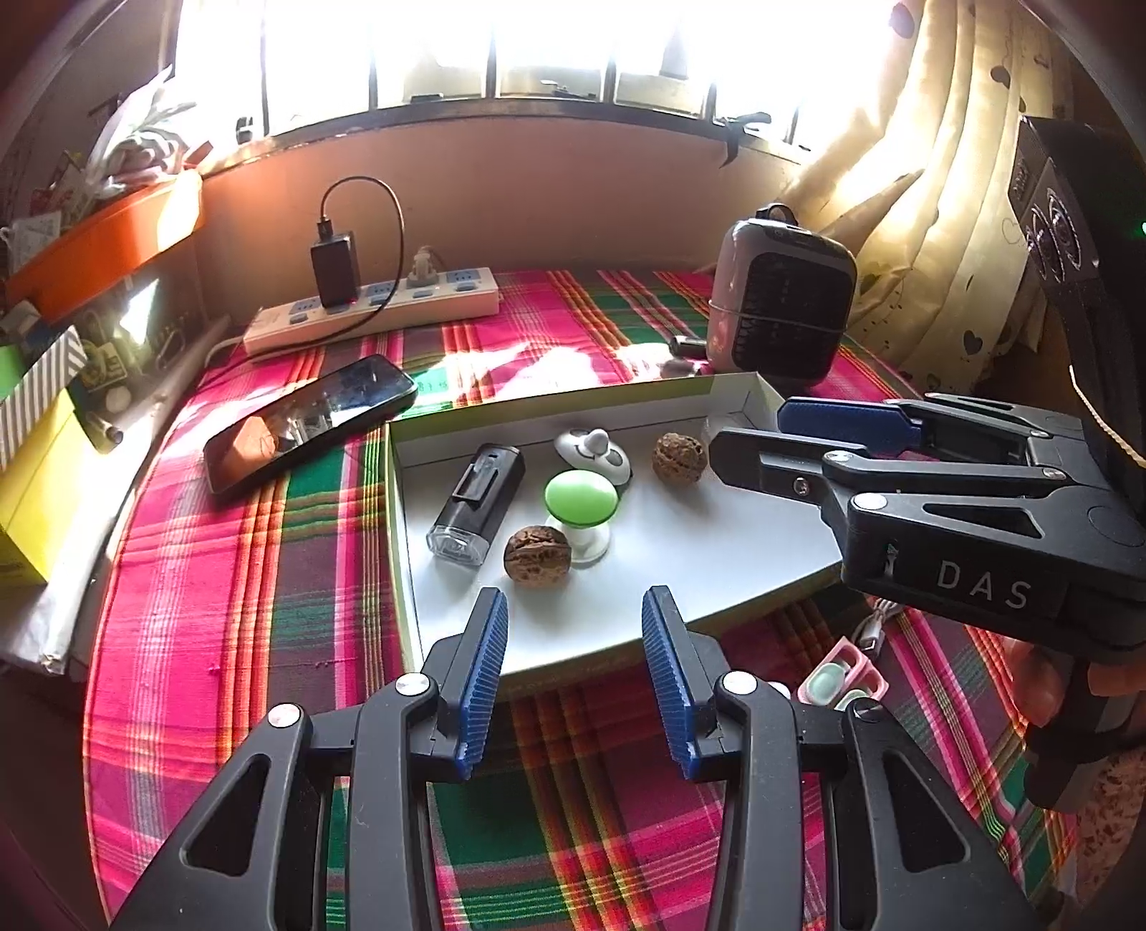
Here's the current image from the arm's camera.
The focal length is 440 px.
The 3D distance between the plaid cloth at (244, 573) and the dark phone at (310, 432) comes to 10.3 cm.
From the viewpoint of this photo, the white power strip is 35.7 cm away.
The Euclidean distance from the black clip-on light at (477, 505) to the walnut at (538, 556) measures 3.9 cm.
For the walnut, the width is 2.9 cm.
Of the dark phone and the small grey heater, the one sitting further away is the small grey heater.
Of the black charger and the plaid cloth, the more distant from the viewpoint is the black charger.
